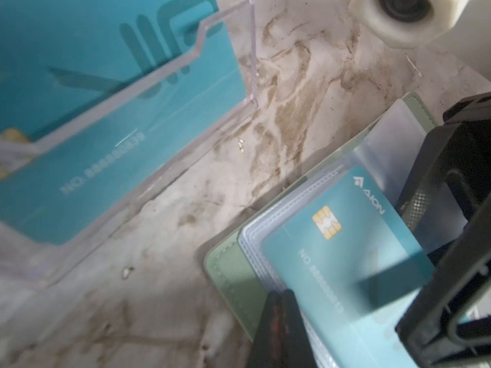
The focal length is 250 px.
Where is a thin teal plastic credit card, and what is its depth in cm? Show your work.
Location: (344, 252)
Edges: (309, 321), (420, 247)
Size in pixels = sqrt((420 - 309)**2 + (321 - 247)**2) = 133 px
True size ~ 5.3 cm
Distance = focal length * true size / size in pixels = 250 * 5.3 / 133 = 10.0 cm
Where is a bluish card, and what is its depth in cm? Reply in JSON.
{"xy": [56, 23], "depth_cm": 6.0}
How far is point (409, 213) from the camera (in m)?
0.106
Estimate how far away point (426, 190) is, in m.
0.107
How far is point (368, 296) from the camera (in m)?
0.097
